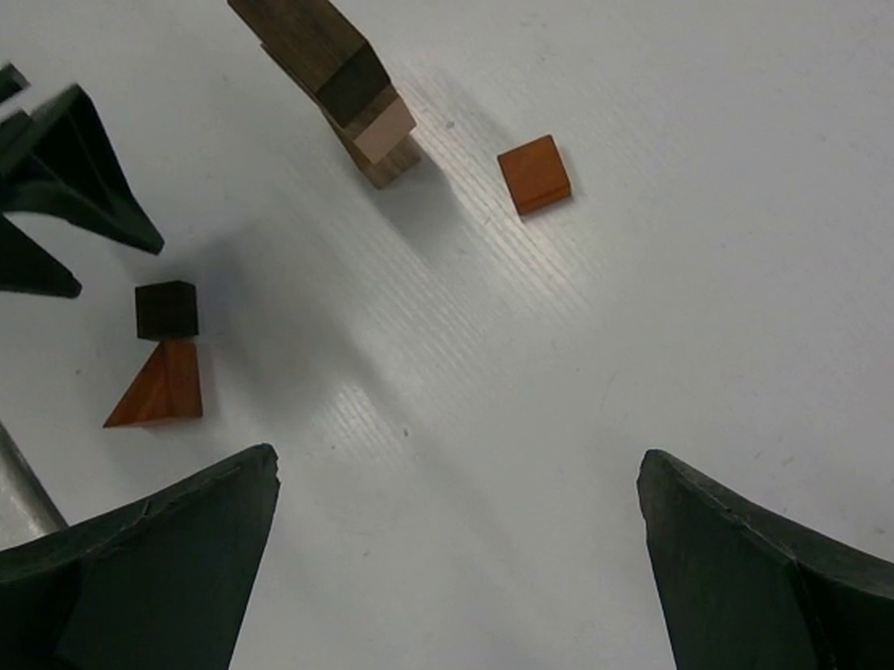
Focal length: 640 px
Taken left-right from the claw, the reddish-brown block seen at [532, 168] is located 3.1 centimeters to the right.
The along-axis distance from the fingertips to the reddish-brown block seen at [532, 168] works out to 20.7 centimeters.
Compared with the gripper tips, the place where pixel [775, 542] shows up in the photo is lower.
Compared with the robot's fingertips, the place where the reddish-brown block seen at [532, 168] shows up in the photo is higher.
